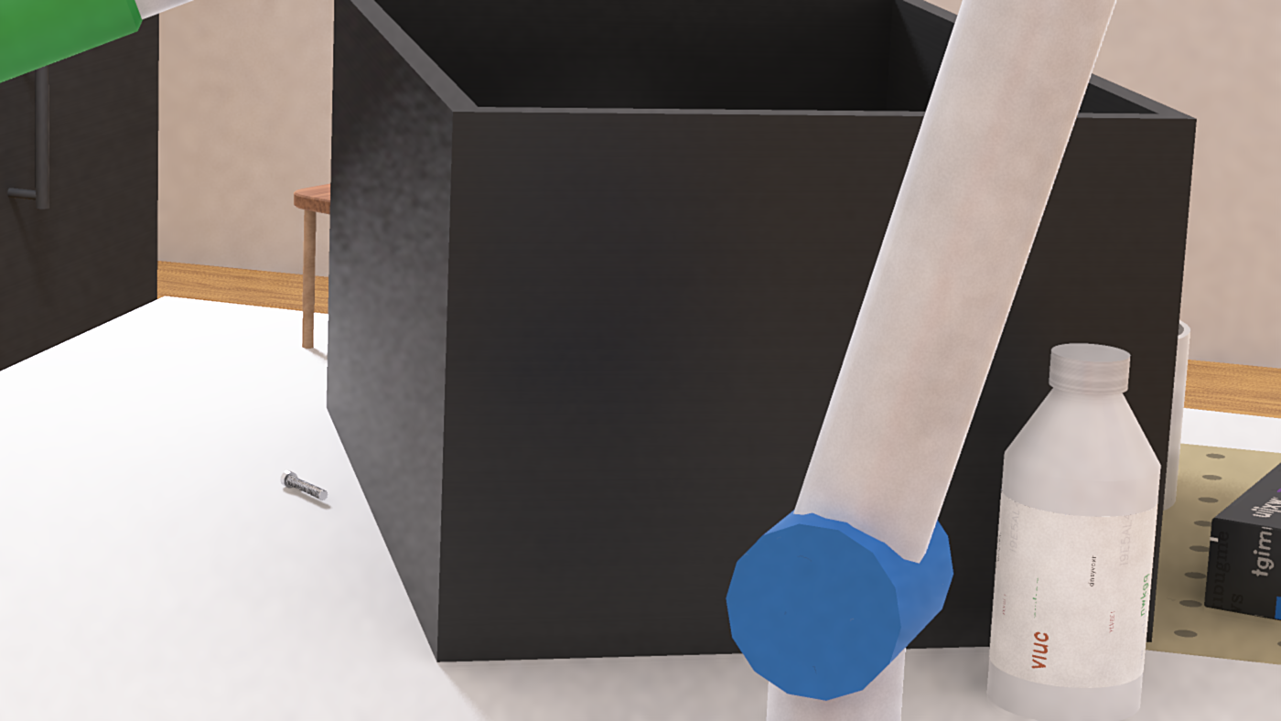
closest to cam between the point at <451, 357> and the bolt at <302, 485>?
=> the point at <451, 357>
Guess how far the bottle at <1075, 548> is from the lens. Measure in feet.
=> 3.8 feet
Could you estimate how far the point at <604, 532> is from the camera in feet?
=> 4.0 feet
